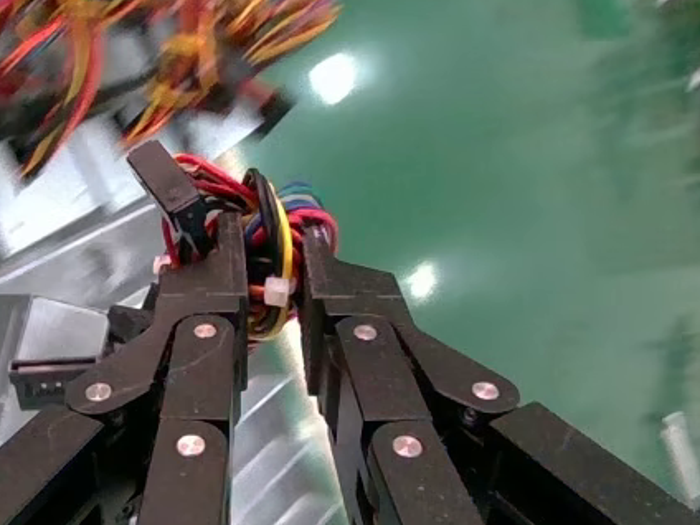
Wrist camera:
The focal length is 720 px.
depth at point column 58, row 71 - 40 cm
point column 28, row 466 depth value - 8 cm
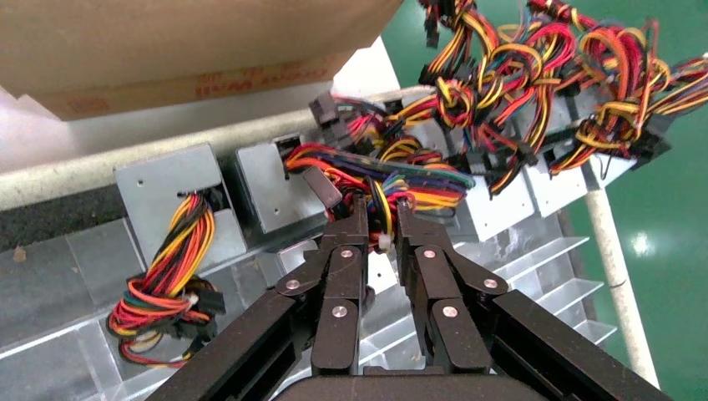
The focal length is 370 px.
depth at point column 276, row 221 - 27 cm
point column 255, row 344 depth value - 8 cm
